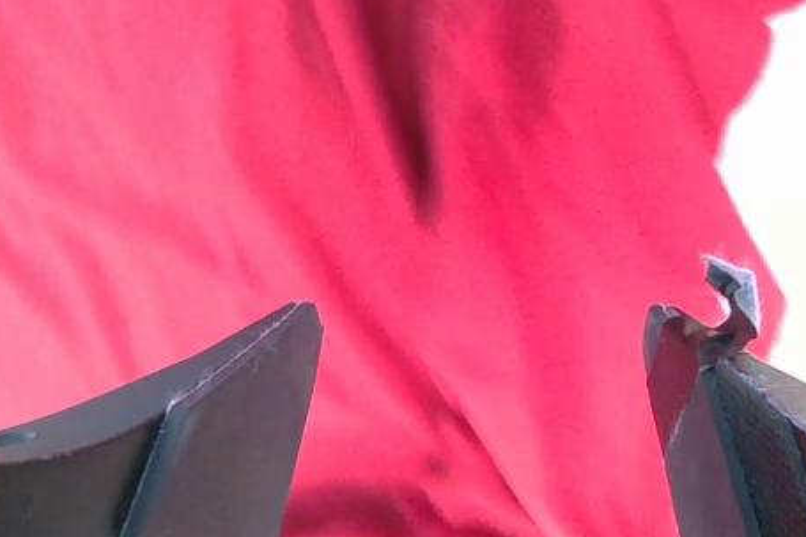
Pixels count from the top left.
gripper advance to level with the cloth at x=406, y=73 (cm) = 8.2
end effector lateral offset to the cloth (cm; positive means right) = -2.1
